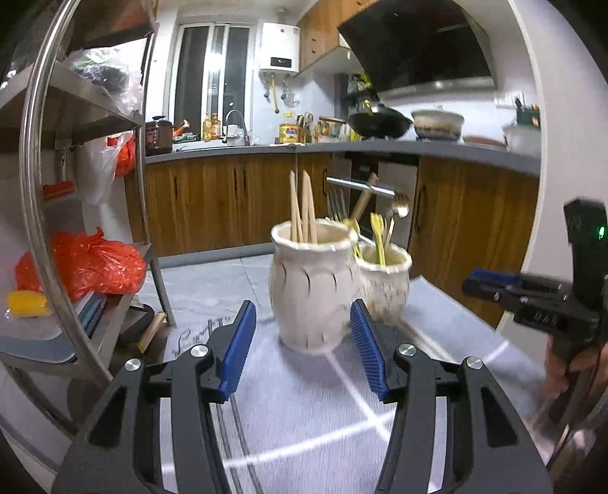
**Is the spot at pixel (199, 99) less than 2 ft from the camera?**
nope

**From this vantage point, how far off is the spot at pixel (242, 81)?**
5.8 ft

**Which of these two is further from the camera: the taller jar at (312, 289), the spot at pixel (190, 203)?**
the spot at pixel (190, 203)

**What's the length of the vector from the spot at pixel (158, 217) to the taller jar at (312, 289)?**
4.9 ft

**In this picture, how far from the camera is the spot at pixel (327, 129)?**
5.8 ft

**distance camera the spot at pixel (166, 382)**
0.2 ft

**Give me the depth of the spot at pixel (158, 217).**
4.4 ft

